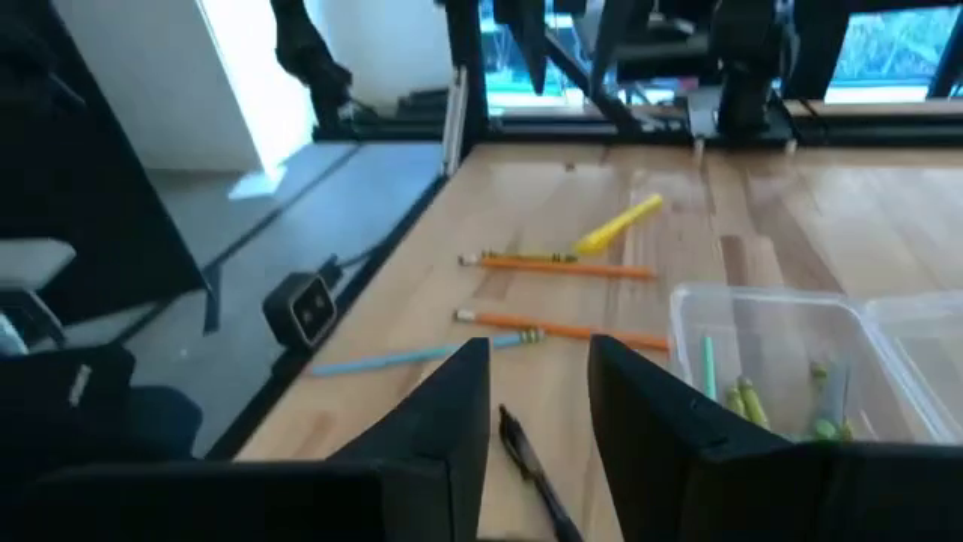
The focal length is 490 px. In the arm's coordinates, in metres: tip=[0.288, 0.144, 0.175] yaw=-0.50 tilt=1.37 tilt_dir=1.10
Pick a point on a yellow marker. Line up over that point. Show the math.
Yellow marker: at (617, 226)
Where the gripper would land: below the picture
Error right in the picture ≈ 0.093 m
Error up in the picture ≈ 0.358 m
Picture right, in the arm's axes = (cos(yaw), sin(yaw)) = (cos(-0.50), sin(-0.50)) = (0.878, -0.479)
Picture up, in the arm's axes = (-sin(yaw), cos(yaw)) = (0.479, 0.878)
Move = error right * picture right + error up * picture up = 0.093 * (0.878, -0.479) + 0.358 * (0.479, 0.878) = (0.253, 0.270) m
Target = tip + move = (0.288, 0.144) + (0.253, 0.270) = (0.541, 0.414) m
Length of the move = sqrt(0.253^2 + 0.270^2) = 0.370 m
Lined up before moving (within 0.02 m)? 0.370 >= 0.02, so no
